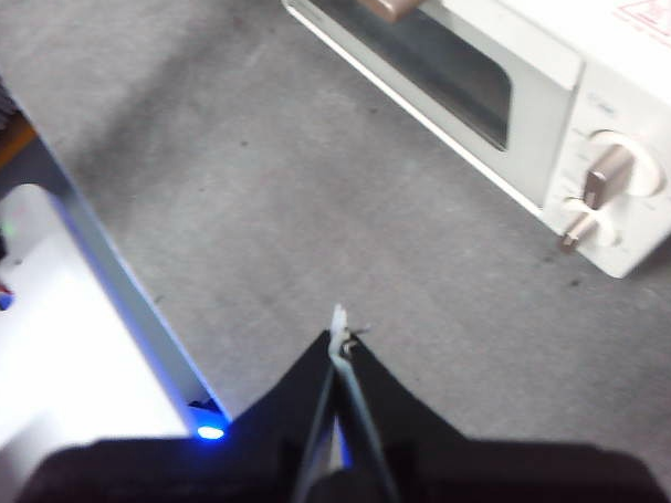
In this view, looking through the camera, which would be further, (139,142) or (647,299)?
(139,142)

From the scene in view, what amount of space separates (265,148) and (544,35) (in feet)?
0.966

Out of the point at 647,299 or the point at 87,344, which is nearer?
the point at 647,299

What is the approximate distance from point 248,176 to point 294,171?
0.044 meters

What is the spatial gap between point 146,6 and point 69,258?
0.288 meters

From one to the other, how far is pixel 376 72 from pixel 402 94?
31 millimetres

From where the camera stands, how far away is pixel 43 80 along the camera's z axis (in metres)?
0.556

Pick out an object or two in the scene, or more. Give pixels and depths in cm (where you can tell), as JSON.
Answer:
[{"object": "bare table", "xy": [308, 202], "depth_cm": 42.5}, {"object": "oven", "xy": [551, 61], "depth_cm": 20.6}, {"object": "blue light", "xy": [210, 431]}]

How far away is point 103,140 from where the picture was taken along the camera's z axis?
0.506m

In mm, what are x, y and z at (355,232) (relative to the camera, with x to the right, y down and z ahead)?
(16, -15, 406)

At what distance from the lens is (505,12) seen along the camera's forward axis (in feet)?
0.674

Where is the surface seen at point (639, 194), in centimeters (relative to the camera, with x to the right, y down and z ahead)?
(13.5, -2.6, 22.1)

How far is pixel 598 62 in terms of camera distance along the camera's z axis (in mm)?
186

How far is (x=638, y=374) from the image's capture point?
32.5cm

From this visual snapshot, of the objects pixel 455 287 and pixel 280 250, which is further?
pixel 280 250

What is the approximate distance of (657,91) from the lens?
0.174 meters

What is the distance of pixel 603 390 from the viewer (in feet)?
1.076

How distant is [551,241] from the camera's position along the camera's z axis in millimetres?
364
